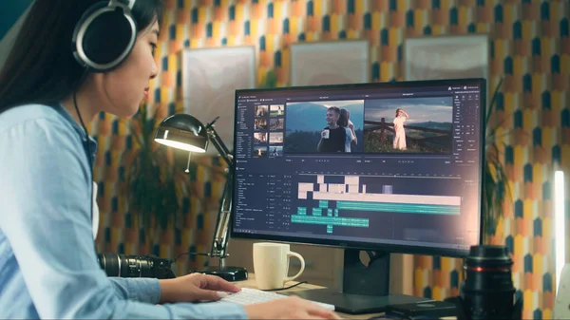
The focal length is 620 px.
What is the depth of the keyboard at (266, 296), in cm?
131.2
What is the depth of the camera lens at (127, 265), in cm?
150.9
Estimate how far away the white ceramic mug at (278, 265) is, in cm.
152.2
